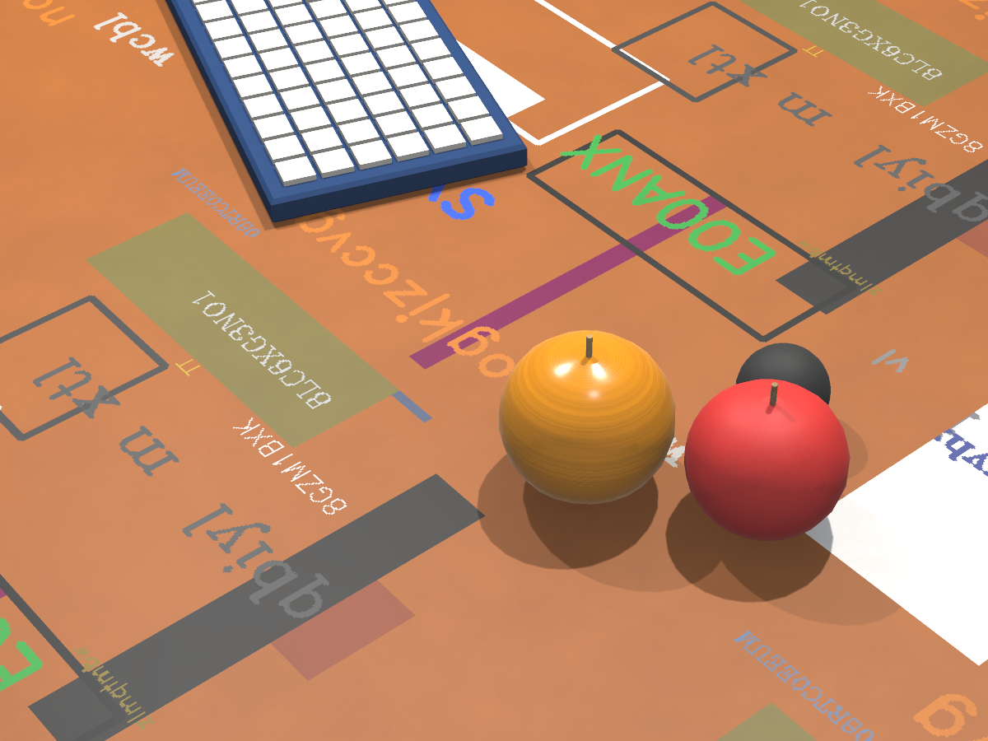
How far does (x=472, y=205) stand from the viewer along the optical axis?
1.031 metres

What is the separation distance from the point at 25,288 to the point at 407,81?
22.5 cm

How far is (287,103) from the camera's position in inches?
41.99

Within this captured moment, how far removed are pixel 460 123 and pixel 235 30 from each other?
0.144 metres

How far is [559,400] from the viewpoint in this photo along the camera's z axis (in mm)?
836

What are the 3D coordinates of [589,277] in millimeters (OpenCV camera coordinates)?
(44, -43, 988)

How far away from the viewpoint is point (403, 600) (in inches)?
33.00

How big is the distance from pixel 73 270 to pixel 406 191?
163 mm

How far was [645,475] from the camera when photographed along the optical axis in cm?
85.3

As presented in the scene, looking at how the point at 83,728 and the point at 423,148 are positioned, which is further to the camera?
the point at 423,148

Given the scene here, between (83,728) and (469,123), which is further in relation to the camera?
(469,123)

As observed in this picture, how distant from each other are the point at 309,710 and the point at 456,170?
0.332 meters

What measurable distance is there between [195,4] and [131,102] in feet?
0.248

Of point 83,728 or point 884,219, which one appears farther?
point 884,219

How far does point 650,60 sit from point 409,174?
17.0cm

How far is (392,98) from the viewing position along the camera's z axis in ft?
3.508

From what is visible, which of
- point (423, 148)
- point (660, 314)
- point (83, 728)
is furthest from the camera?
point (423, 148)

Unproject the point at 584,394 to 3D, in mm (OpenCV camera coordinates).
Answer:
(36, 9, 835)

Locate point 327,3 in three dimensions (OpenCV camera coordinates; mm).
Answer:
(-89, -195, 1136)

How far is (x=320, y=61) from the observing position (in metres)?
1.097

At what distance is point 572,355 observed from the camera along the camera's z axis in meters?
0.847

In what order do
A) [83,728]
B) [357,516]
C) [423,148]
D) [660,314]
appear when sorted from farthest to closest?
[423,148]
[660,314]
[357,516]
[83,728]

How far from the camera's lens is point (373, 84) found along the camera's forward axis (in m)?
1.079
